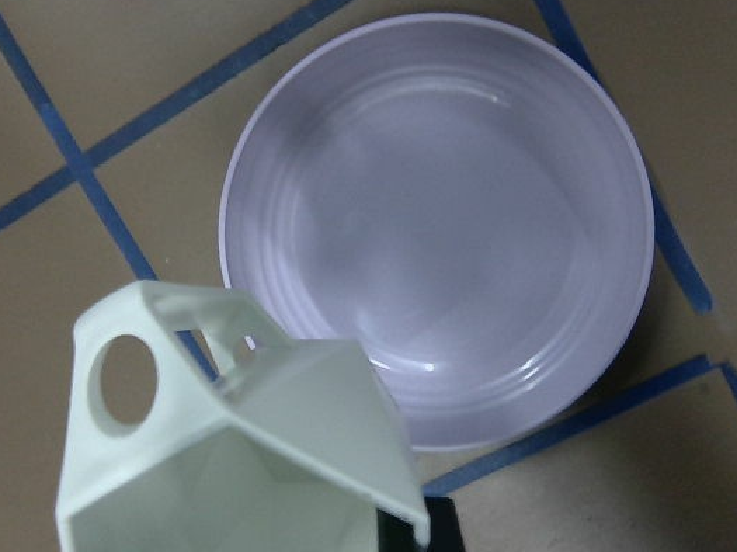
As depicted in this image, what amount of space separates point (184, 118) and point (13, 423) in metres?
0.200

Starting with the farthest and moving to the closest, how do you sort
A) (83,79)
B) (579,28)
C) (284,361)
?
1. (83,79)
2. (579,28)
3. (284,361)

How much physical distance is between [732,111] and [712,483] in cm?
18.5

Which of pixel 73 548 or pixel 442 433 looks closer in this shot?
pixel 73 548

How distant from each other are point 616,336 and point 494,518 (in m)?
0.123

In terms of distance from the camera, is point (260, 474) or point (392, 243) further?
point (392, 243)

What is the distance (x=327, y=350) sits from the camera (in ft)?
0.633

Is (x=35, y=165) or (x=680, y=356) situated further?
(x=35, y=165)

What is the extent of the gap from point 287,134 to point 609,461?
0.233 m

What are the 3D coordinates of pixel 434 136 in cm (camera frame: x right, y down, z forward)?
(3.2, -6.6, 31.2)

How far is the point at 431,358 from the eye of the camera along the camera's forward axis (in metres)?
0.328

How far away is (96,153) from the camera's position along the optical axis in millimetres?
337

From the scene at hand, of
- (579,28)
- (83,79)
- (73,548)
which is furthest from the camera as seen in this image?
(83,79)

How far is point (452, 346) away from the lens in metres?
0.326

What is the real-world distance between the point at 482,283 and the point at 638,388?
0.096 m

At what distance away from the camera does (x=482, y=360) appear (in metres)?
0.324

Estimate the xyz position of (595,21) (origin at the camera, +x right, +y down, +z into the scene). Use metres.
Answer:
(0.104, -0.117, 0.300)

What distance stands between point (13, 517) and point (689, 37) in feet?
1.453

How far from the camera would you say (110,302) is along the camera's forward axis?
0.161 m

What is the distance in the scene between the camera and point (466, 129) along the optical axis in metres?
0.310

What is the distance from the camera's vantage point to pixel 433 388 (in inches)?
12.91

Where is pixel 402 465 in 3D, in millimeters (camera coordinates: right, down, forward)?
(8, 45, 154)

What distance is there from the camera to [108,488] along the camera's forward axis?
14.3 cm
